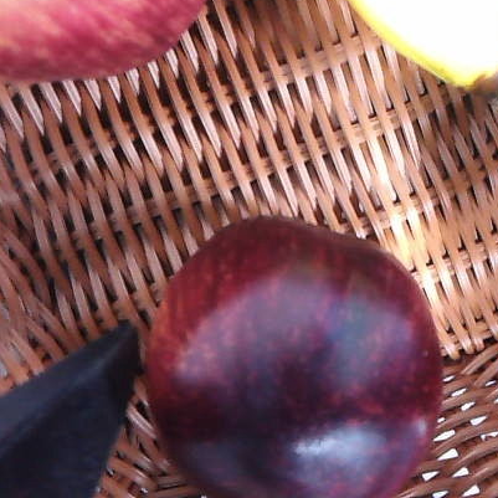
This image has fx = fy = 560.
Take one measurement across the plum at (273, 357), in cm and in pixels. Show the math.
Physical size ≈ 5.7 cm
Edges: (145, 357), (441, 357)
Size in pixels = 441 - 145 = 296 px
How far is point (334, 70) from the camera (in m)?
0.153
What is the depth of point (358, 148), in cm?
15.7
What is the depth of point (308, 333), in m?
0.096
